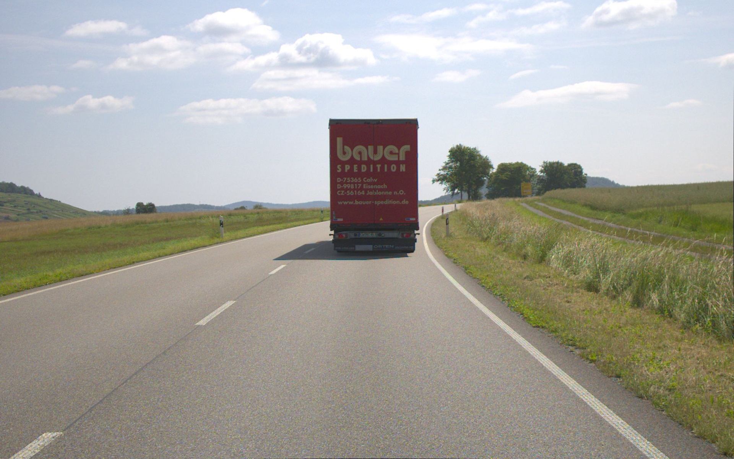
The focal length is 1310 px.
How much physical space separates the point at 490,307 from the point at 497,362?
6.62 metres

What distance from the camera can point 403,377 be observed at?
38.0ft

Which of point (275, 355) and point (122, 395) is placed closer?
point (122, 395)

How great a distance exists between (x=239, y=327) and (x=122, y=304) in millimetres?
4124

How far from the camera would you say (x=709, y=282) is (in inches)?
673

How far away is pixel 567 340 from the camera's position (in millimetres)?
15072

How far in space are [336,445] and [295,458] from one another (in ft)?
1.53

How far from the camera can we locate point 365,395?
10451 mm

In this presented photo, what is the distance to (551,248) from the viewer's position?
1296 inches

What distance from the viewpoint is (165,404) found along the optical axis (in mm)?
9834

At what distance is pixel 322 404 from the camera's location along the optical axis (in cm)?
1001

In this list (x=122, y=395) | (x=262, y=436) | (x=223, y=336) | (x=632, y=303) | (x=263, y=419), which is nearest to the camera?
(x=262, y=436)

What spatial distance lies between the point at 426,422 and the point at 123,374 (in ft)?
11.2

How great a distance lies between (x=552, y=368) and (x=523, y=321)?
4836 millimetres

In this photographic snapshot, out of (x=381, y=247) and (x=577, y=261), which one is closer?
(x=577, y=261)

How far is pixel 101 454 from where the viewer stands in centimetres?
787

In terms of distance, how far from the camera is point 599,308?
18.7 m

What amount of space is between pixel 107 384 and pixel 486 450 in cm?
394

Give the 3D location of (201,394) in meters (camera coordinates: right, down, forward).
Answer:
(-1.29, 1.34, 10.36)

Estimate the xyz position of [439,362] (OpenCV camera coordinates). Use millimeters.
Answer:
(723, 1322, 12664)

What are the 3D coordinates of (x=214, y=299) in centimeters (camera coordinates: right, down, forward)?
(-235, 116, 2049)

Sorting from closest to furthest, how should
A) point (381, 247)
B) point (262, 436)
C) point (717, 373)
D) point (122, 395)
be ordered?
1. point (262, 436)
2. point (122, 395)
3. point (717, 373)
4. point (381, 247)

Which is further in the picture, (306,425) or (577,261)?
(577,261)
